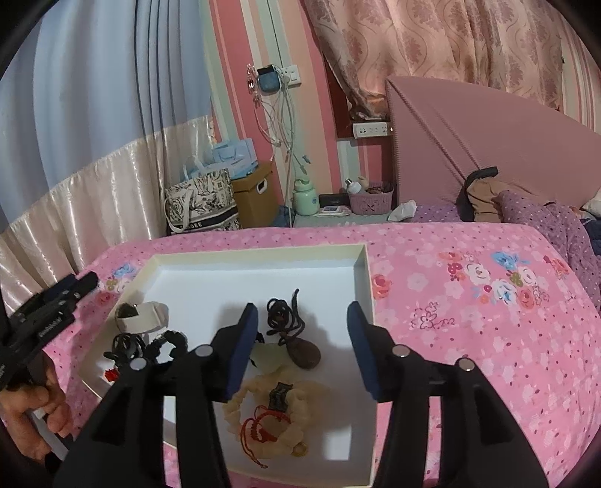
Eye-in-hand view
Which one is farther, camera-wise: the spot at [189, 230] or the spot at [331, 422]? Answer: the spot at [189, 230]
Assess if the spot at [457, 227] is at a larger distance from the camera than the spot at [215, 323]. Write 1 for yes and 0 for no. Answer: 1
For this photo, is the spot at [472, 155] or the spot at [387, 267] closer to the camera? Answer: the spot at [387, 267]
